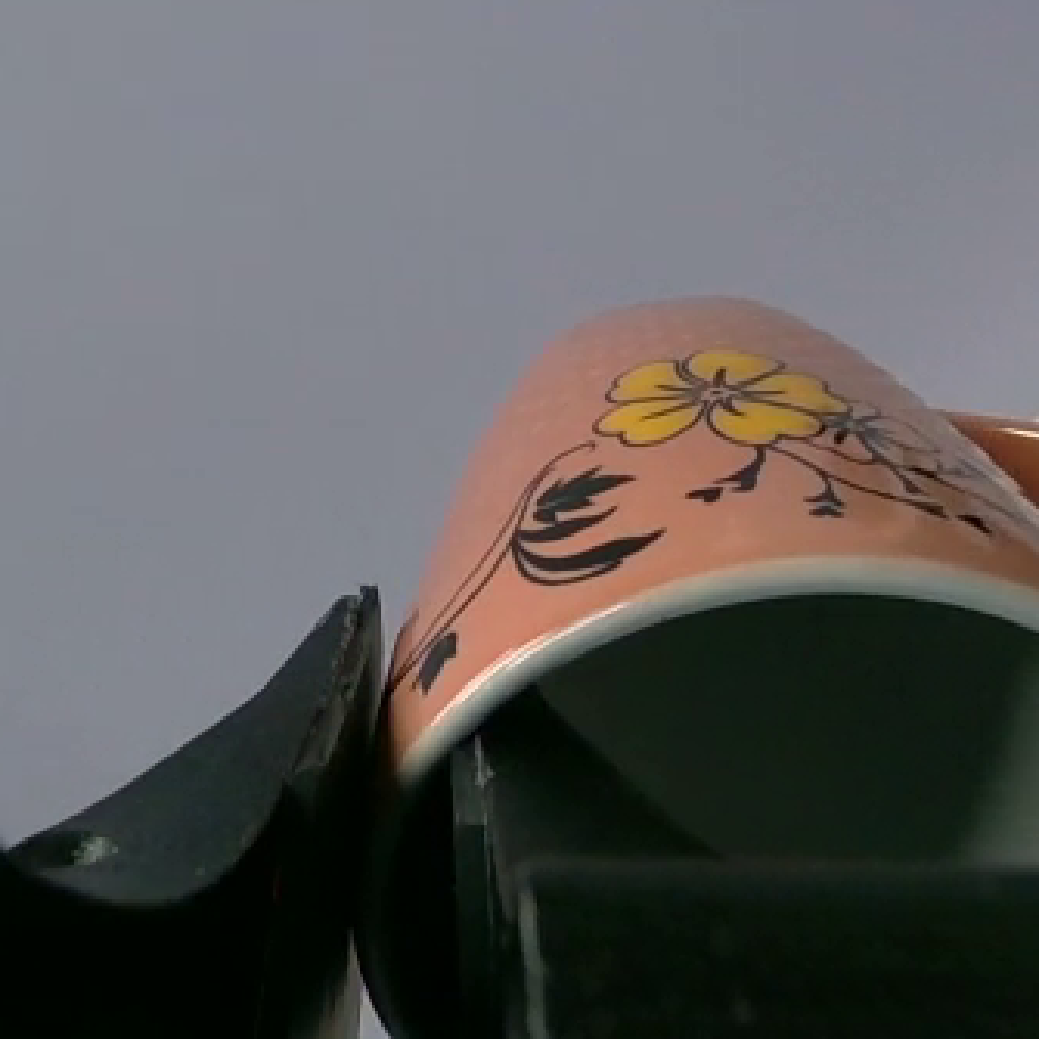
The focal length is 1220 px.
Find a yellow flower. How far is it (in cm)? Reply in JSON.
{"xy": [749, 398], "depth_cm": 11.9}
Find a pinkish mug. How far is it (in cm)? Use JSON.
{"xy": [643, 587], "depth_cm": 9.4}
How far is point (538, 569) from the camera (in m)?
0.105
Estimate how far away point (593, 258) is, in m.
0.687
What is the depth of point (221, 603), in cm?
63.4
